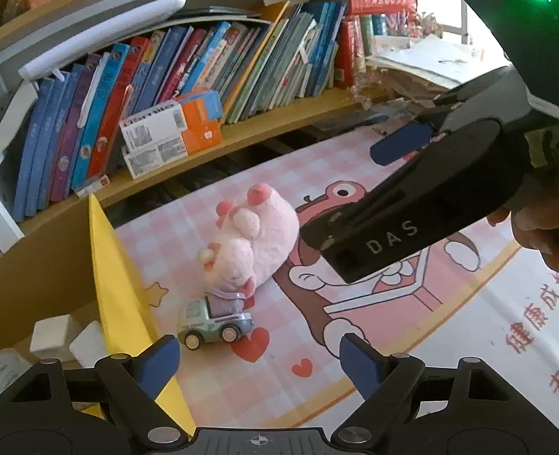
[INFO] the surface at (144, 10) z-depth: 11.4 in
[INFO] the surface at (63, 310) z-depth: 12.1 in
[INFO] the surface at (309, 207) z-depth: 15.6 in
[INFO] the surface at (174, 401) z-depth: 7.6 in
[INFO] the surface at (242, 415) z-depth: 8.5 in
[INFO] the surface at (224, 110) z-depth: 19.5 in
